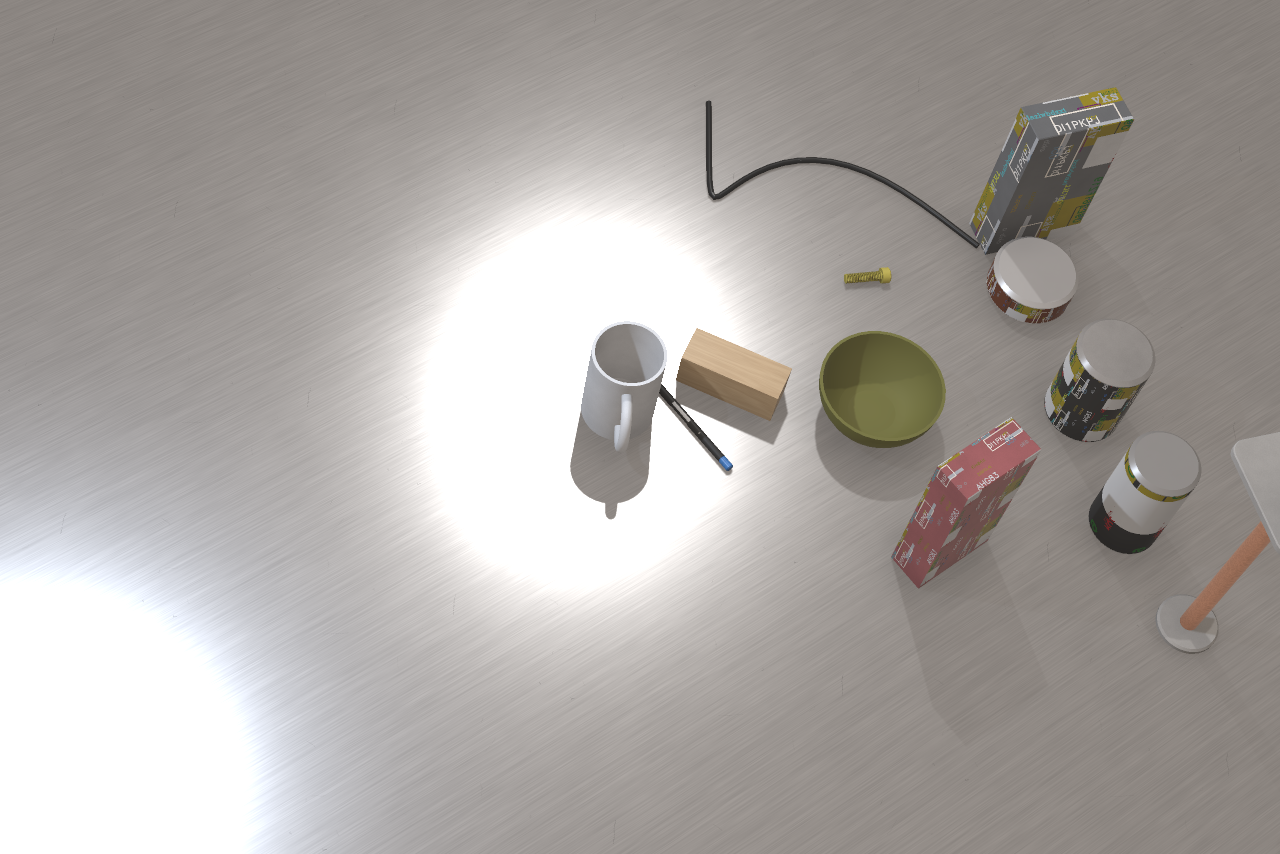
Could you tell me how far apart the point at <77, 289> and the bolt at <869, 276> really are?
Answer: 0.75 metres
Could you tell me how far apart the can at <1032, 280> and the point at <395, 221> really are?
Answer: 0.62 metres
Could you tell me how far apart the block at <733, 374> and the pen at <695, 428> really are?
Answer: 0.06 metres
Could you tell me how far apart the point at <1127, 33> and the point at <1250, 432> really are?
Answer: 0.50 metres
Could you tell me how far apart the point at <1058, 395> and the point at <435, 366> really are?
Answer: 0.58 metres
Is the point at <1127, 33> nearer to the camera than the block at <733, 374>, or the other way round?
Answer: the block at <733, 374>
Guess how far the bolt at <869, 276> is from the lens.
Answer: 1.99 metres
